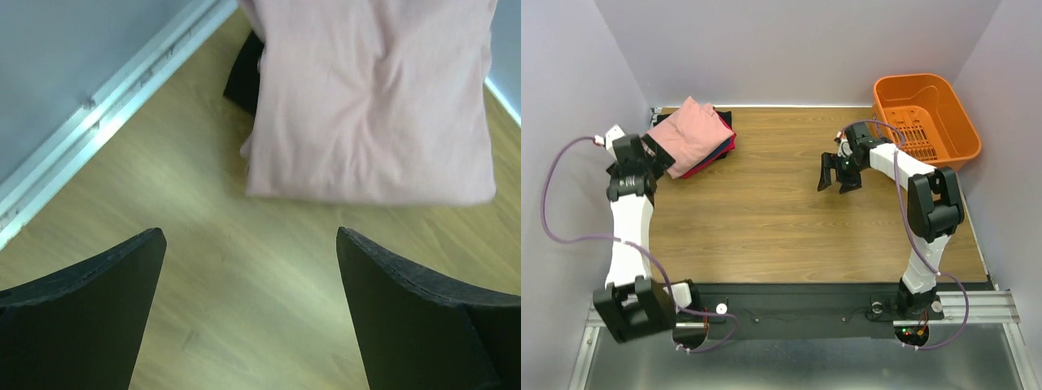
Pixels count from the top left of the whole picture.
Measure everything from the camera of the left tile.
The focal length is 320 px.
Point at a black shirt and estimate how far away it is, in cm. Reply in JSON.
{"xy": [244, 73], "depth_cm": 33.5}
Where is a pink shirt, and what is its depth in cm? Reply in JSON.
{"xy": [375, 97], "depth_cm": 26.5}
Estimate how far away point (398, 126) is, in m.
0.270
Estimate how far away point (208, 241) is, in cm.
34.7
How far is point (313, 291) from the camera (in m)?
0.382
